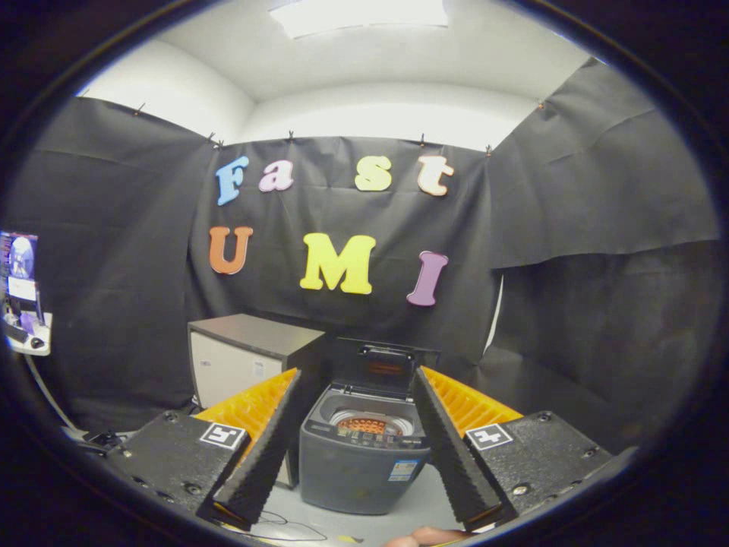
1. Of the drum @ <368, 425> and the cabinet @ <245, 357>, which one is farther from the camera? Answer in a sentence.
Between the drum @ <368, 425> and the cabinet @ <245, 357>, the one that lies farther from the camera is the drum.
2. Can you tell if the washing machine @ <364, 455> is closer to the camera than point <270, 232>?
yes
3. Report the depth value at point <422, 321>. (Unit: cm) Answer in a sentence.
The distance from the camera to point <422, 321> is 113.4 cm.
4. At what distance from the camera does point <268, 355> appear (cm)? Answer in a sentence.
Relative to the camera, point <268, 355> sits at a depth of 53.7 cm.
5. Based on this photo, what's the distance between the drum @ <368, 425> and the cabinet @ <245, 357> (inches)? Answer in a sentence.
The distance from the drum @ <368, 425> to the cabinet @ <245, 357> is 19.4 in.
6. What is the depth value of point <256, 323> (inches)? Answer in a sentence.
Point <256, 323> is at a depth of 31.6 in.
